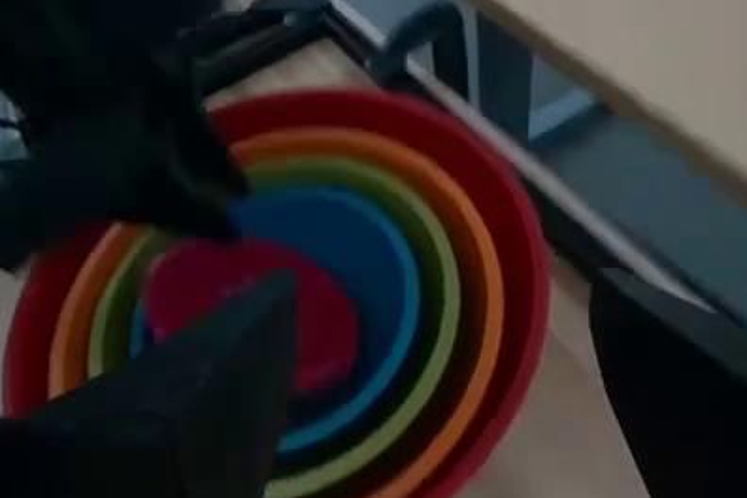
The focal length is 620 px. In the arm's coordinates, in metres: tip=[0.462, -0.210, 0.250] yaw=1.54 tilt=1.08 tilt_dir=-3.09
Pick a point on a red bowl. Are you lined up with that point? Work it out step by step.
Red bowl: pixel (383, 112)
Where the gripper would land if it went straight down: below the image
Gap right in the image: about -0.031 m
Gap up in the image: about 0.210 m
Image right, in the arm's axes = (cos(yaw), sin(yaw)) = (cos(1.54), sin(1.54)) = (0.031, 1.000)
Image up, in the arm's axes = (-sin(yaw), cos(yaw)) = (-1.000, 0.031)
Move = gap right * image right + gap up * image up = -0.031 * (0.031, 1.000) + 0.210 * (-1.000, 0.031) = (-0.211, -0.024) m
Target = tip + move = (0.462, -0.210) + (-0.211, -0.024) = (0.251, -0.234) m
Length of the move = sqrt((-0.211)^2 + (-0.024)^2) = 0.212 m
Lined up (within 0.02 m)? 0.212 >= 0.02, so no
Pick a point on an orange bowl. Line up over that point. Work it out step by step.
Orange bowl: pixel (291, 144)
Where the gripper would land if it went straight down: below the image
Gap right in the image: about -0.087 m
Gap up in the image: about 0.199 m
Image right, in the arm's axes = (cos(yaw), sin(yaw)) = (cos(1.54), sin(1.54)) = (0.031, 1.000)
Image up, in the arm's axes = (-sin(yaw), cos(yaw)) = (-1.000, 0.031)
Move = gap right * image right + gap up * image up = -0.087 * (0.031, 1.000) + 0.199 * (-1.000, 0.031) = (-0.202, -0.081) m
Target = tip + move = (0.462, -0.210) + (-0.202, -0.081) = (0.260, -0.291) m
Length of the move = sqrt((-0.202)^2 + (-0.081)^2) = 0.218 m
Already lined up (within 0.02 m)? 0.218 >= 0.02, so no
